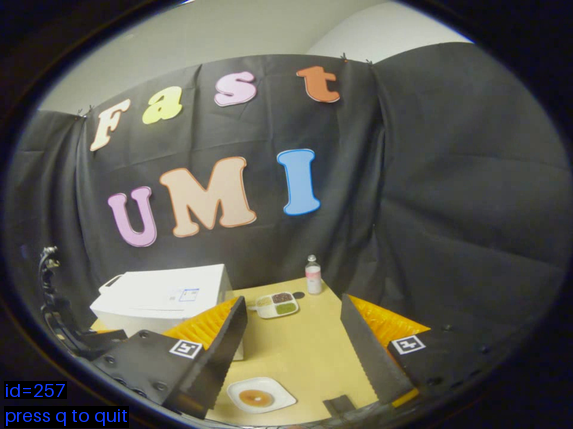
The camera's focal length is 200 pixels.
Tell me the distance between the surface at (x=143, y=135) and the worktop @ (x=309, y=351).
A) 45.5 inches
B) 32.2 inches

A) 45.5 inches

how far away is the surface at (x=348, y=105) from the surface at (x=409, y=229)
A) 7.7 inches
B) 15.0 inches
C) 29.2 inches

C) 29.2 inches

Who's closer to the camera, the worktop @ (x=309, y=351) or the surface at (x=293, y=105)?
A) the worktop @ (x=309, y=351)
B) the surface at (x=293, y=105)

A) the worktop @ (x=309, y=351)

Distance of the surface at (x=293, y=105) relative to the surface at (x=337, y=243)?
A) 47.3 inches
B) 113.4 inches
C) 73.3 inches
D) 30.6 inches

D) 30.6 inches

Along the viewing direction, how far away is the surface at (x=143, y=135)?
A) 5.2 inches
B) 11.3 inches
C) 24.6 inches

C) 24.6 inches

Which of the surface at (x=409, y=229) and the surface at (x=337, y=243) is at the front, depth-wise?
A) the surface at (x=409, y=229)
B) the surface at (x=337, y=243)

A) the surface at (x=409, y=229)

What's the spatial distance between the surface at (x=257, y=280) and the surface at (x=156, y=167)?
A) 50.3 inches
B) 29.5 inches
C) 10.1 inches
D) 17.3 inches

B) 29.5 inches

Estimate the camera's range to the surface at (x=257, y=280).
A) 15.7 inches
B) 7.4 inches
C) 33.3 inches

C) 33.3 inches

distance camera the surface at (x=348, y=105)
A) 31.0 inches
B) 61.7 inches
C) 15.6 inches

A) 31.0 inches

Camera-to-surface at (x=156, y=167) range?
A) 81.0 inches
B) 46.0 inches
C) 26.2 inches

C) 26.2 inches

